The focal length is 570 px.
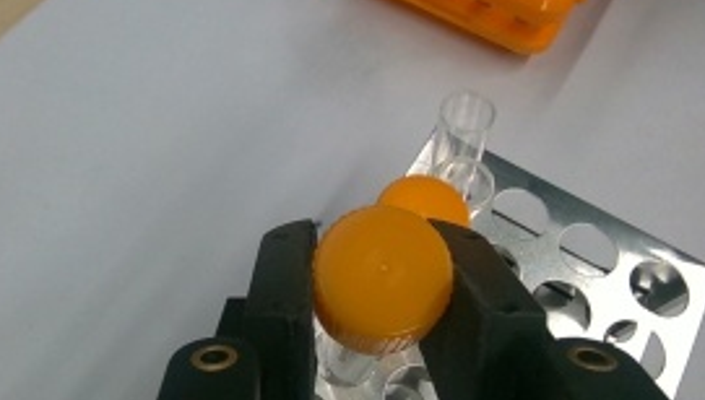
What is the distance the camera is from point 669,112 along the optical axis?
309mm

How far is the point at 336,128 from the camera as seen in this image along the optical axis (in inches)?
11.27

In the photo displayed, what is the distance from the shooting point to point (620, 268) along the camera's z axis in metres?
0.179

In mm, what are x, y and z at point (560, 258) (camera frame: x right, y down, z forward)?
(64, 18, 179)

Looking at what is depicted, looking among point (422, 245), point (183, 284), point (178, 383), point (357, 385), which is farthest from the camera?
point (183, 284)

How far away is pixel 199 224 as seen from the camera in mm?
255

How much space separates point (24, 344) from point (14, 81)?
14.2cm

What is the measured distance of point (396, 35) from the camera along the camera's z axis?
319 mm

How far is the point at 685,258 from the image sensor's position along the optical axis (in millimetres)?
184

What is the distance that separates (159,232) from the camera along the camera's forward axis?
0.251 meters

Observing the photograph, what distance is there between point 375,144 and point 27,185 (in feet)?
0.551

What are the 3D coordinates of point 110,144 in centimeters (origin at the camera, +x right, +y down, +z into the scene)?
(-11.9, -2.7, 27.2)

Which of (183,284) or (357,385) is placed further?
(183,284)

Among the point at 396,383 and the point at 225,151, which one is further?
the point at 225,151

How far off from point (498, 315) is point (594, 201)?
0.226 m

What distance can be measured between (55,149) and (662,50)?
328 millimetres

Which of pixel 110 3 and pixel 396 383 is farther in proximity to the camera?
pixel 110 3

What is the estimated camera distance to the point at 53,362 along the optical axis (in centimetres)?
22.0

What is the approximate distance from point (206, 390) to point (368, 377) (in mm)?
97

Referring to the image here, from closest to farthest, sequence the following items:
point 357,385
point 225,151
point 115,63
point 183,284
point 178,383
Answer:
point 178,383
point 357,385
point 183,284
point 225,151
point 115,63

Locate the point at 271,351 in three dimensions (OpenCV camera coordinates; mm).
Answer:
(-11, 21, 75)

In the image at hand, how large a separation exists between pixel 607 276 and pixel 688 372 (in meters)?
0.103

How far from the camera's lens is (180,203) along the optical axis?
0.850 feet
